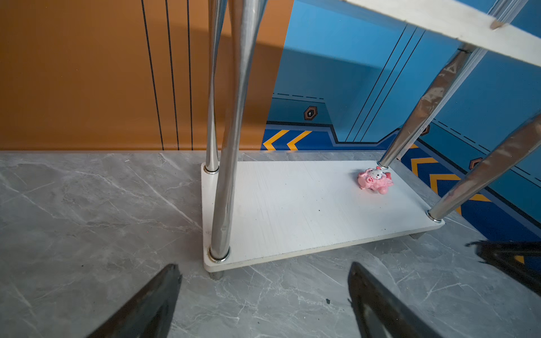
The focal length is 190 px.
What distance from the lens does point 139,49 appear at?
365mm

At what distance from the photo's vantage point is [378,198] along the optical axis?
0.420 metres

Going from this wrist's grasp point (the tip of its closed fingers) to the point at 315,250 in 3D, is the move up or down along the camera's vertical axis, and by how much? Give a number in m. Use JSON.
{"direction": "down", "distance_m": 0.076}

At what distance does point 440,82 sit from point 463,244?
0.374m

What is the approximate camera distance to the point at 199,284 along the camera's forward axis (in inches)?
11.33

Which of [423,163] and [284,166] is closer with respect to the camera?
[284,166]

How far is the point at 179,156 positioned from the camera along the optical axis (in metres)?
0.476

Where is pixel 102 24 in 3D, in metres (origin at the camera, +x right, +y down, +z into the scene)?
(-0.279, -0.230, 0.329)

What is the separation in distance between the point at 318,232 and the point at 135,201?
34.1 centimetres

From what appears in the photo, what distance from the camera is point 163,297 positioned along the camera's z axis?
80mm

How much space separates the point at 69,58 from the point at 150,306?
1.557ft

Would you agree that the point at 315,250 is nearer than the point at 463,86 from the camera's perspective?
Yes

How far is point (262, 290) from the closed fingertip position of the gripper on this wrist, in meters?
0.245

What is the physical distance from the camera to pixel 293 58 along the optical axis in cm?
45.7

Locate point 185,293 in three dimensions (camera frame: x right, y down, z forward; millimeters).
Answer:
(-114, 174, 275)

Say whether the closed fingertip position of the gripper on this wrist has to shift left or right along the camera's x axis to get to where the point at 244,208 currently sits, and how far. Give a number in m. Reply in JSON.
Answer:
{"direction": "left", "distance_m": 0.031}

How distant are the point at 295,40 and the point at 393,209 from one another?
1.348ft

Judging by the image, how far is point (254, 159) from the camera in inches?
20.92

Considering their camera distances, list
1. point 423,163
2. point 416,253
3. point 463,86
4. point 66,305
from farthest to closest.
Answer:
point 423,163 > point 463,86 > point 416,253 > point 66,305

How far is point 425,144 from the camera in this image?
27.80 inches

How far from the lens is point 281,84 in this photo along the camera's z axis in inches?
19.32

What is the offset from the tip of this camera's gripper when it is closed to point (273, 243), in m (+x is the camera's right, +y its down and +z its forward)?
(0.016, 0.061, 0.195)

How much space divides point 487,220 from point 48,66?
3.670 ft

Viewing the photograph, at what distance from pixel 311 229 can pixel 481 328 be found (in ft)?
1.115

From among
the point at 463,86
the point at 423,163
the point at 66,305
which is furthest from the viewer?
the point at 423,163

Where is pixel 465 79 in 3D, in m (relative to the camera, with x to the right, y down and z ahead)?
(0.640, -0.253, 0.599)

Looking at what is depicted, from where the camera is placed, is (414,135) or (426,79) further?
(426,79)
